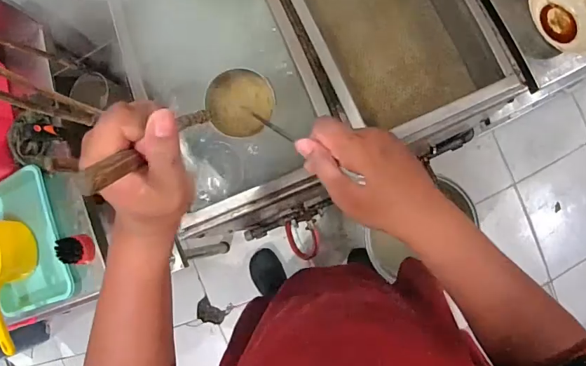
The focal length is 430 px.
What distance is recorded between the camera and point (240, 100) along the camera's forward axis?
25.94 inches

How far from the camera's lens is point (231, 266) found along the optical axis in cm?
155.2

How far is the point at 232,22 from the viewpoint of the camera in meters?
0.731

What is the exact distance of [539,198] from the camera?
1446 millimetres

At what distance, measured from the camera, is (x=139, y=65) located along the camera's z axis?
73.3 centimetres

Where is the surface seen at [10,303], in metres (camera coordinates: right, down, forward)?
(-0.583, 0.264, 0.737)

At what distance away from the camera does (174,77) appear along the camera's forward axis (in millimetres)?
723

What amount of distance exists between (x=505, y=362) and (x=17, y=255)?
75.7 centimetres

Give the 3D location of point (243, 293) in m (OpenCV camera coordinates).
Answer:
(-0.178, 0.400, 1.523)

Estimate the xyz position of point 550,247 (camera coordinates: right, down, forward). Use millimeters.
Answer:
(976, 261, 1423)

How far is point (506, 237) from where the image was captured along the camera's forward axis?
1.503m

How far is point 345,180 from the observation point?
0.372m

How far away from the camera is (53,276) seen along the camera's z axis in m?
0.720
